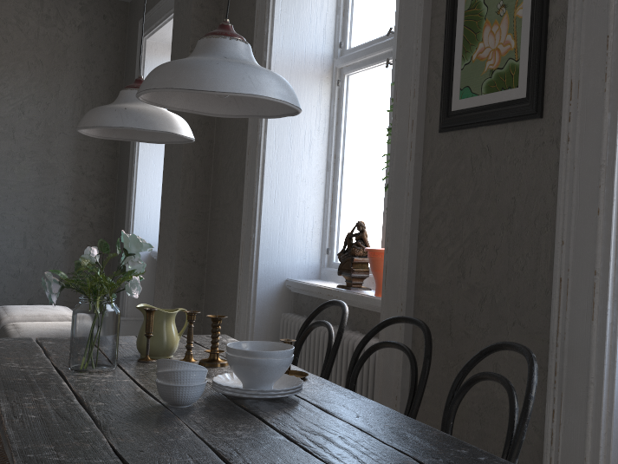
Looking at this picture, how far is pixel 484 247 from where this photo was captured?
2373 mm

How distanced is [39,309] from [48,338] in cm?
315

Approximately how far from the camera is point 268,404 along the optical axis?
1979 mm

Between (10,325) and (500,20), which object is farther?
(10,325)

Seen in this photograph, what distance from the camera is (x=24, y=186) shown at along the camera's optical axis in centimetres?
740

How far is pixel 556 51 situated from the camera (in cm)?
211

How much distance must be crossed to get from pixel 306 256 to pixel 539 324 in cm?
224

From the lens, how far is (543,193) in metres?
2.13

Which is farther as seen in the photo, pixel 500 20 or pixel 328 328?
pixel 328 328

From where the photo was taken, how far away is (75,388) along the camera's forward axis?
2.09 meters

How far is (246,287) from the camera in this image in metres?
4.21

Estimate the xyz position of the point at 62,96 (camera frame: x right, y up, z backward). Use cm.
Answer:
(-231, 128, -751)

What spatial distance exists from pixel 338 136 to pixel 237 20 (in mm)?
1069

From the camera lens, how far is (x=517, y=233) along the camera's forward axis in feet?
7.32

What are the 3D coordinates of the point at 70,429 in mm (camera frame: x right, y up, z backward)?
(-498, -415, -1687)

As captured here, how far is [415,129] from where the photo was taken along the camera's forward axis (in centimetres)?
271

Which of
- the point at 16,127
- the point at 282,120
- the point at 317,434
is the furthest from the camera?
the point at 16,127

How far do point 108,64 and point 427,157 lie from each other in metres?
5.67

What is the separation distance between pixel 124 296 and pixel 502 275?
5.21 metres

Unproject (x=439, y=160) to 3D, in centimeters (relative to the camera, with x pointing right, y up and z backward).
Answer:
(45, 25, -263)

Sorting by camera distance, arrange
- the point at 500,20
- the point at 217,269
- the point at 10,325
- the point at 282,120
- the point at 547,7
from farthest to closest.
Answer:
the point at 10,325 > the point at 217,269 > the point at 282,120 > the point at 500,20 > the point at 547,7

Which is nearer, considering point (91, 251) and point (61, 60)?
point (91, 251)

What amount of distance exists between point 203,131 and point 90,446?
354cm
